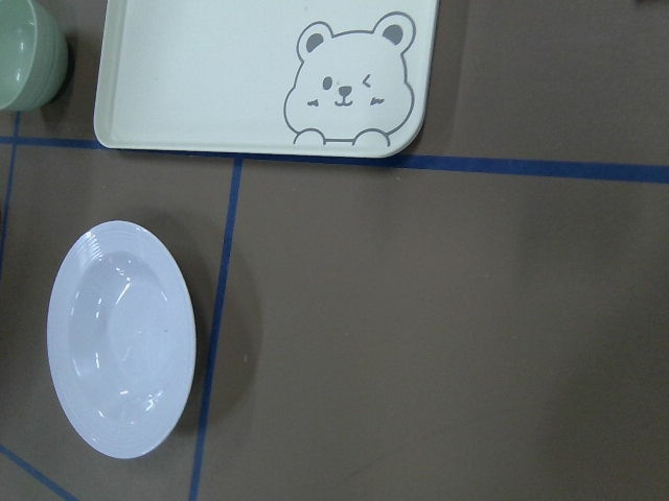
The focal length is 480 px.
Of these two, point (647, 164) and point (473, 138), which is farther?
point (473, 138)

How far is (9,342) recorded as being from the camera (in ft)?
2.047

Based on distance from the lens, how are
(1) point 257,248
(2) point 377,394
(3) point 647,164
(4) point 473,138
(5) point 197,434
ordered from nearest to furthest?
(3) point 647,164 → (4) point 473,138 → (2) point 377,394 → (1) point 257,248 → (5) point 197,434

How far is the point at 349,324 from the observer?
36.7 cm

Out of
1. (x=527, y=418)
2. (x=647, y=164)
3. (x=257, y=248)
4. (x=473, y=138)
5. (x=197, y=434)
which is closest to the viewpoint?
(x=647, y=164)

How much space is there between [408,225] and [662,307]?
0.159 metres

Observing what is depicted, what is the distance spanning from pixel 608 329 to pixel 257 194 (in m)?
0.281

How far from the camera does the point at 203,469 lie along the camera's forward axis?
0.439 m

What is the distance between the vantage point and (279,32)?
410 mm

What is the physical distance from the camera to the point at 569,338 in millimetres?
289

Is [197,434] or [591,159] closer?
[591,159]

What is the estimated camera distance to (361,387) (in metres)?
0.360

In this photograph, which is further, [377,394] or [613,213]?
[377,394]

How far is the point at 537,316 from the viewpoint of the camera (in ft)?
0.980

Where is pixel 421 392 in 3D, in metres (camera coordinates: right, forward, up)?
(0.060, 0.335, -0.100)

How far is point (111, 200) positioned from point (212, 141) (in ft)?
0.525

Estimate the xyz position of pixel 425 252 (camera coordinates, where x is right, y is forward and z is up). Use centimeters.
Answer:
(6.4, 33.7, -0.2)

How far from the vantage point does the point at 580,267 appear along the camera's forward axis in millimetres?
287

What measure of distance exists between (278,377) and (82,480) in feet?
1.017

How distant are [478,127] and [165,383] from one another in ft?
1.154

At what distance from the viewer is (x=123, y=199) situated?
512 millimetres

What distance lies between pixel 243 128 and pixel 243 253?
110 millimetres

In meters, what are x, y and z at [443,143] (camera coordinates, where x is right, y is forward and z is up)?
(0.075, 0.334, 0.073)
